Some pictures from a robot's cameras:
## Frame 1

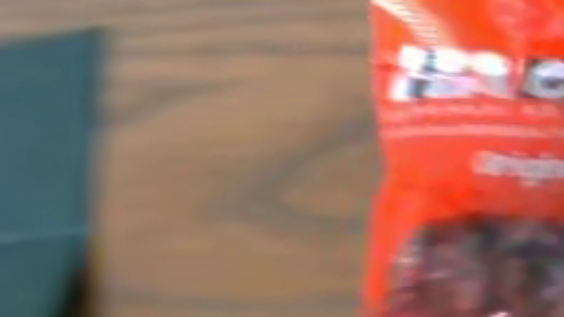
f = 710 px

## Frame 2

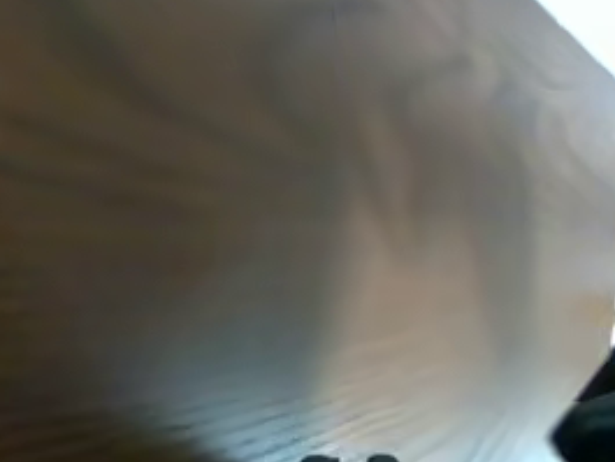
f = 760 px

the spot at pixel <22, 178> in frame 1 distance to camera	0.27 m
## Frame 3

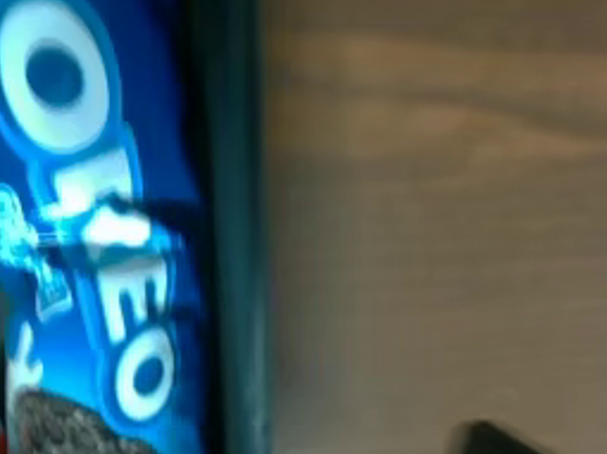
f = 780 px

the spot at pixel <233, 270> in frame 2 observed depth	0.28 m
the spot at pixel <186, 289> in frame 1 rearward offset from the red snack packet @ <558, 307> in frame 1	0.07 m
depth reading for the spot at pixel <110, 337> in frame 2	0.23 m
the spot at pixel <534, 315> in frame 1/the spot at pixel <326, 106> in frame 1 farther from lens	the spot at pixel <326, 106> in frame 1
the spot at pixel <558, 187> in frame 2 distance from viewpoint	0.64 m
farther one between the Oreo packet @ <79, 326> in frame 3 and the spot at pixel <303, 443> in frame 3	the spot at pixel <303, 443> in frame 3
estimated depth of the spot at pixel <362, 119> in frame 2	0.34 m
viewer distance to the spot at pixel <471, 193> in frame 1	0.18 m
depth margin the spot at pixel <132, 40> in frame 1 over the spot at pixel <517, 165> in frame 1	0.09 m
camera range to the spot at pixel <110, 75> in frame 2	0.22 m
